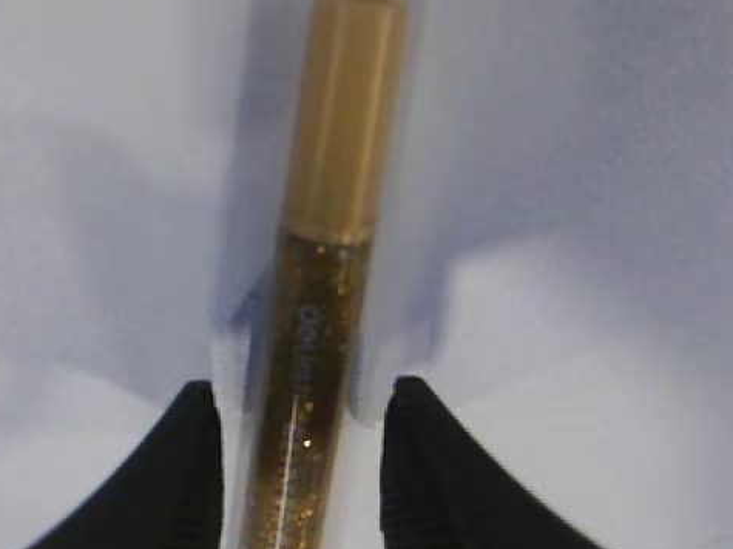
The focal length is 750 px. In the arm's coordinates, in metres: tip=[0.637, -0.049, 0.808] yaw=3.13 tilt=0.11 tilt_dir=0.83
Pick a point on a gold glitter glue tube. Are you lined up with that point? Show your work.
Gold glitter glue tube: pixel (357, 28)
Going straight down, the gripper lands at: (296, 401)
Gap right in the image ≈ 0.007 m
Gap up in the image ≈ 0.058 m
Image right, in the arm's axes = (cos(yaw), sin(yaw)) = (cos(3.13), sin(3.13)) = (-1.000, 0.012)
Image up, in the arm's axes = (-sin(yaw), cos(yaw)) = (-0.012, -1.000)
Move = gap right · image right + gap up · image up = 0.007 · (-1.000, 0.012) + 0.058 · (-0.012, -1.000) = (-0.008, -0.058) m
Goal = tip + move = (0.637, -0.049) + (-0.008, -0.058) = (0.629, -0.107) m
Length of the move = √((-0.008)² + (-0.058)²) = 0.059 m
Lined up (within 0.02 m)? 0.059 ≥ 0.02, so no
